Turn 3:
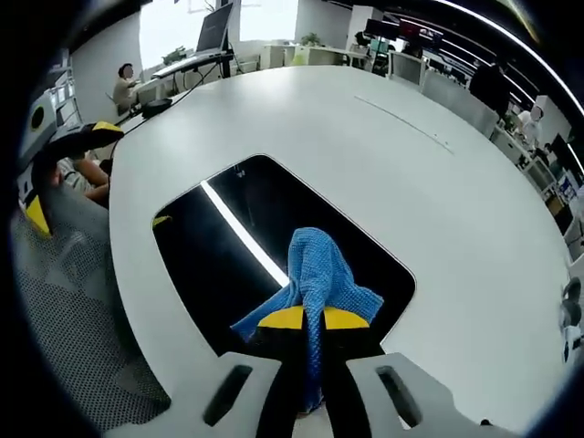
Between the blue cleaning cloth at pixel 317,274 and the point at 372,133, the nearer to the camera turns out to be the blue cleaning cloth at pixel 317,274.
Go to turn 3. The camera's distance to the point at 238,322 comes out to 5 inches.
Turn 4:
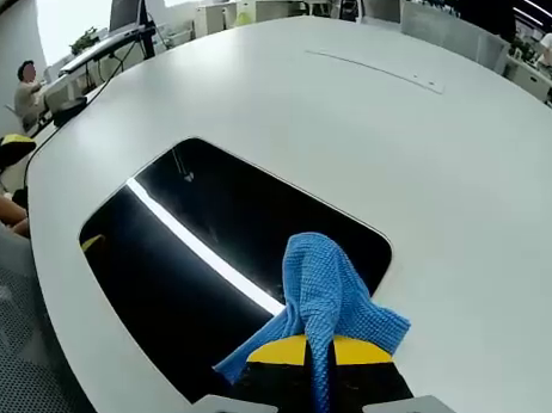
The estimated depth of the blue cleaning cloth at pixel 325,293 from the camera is 4 inches.
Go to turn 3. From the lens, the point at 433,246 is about 7 inches away.
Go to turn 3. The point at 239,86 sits 17 inches from the camera.
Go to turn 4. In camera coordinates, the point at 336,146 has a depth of 9 inches.
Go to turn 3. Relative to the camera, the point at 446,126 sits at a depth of 17 inches.
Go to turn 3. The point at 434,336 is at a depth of 5 inches.
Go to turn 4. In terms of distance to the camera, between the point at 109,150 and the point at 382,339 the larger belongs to the point at 109,150.
